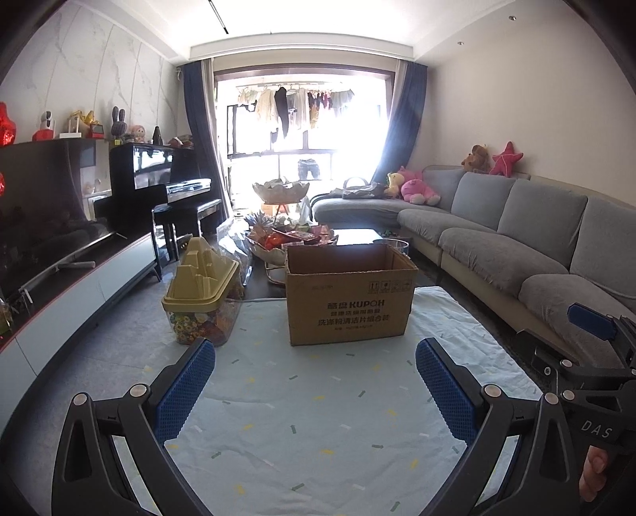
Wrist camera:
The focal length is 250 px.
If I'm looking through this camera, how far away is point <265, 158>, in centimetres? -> Estimated at 401.9 centimetres.
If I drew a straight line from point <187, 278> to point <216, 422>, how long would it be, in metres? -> I get 0.250 metres.
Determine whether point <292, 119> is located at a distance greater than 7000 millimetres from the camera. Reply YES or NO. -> NO
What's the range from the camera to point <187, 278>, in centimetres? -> The camera is 39.7 centimetres from point <187, 278>.
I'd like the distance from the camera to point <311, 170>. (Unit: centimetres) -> Roughly 421.8 centimetres.
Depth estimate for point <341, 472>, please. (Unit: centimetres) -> The camera is 21.5 centimetres from point <341, 472>.
